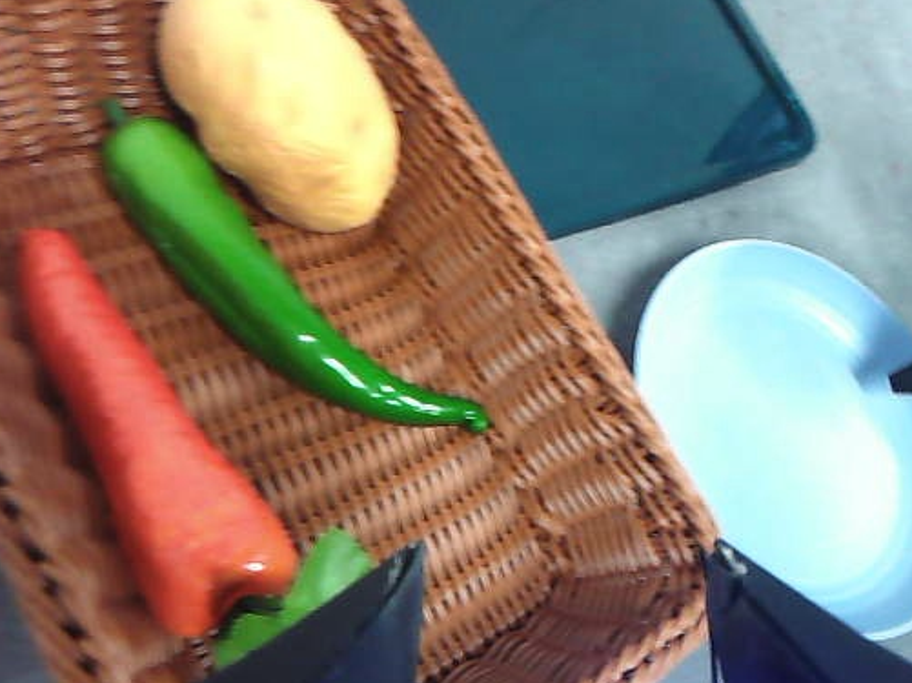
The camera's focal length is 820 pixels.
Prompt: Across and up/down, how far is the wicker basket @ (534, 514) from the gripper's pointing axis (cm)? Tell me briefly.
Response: Move 1.3 cm left and 8.5 cm down.

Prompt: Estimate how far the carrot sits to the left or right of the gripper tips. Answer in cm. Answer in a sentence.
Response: The lateral offset of the carrot from the gripper fingertips is 12.5 cm left.

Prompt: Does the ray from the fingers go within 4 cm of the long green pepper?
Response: no

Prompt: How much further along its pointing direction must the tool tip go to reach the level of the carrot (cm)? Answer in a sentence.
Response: The approach depth from the fingertips to the carrot is about 10.7 cm.

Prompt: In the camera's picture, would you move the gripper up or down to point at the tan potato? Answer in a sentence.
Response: Pointing the TCP at the tan potato means moving it in the image up.

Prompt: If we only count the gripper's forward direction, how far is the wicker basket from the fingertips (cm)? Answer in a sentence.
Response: Along the tool axis, the wicker basket sits beyond the tool tip by 17.8 cm.

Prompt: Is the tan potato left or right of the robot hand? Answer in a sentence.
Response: Horizontally, the tan potato is offset from the gripper to the left.

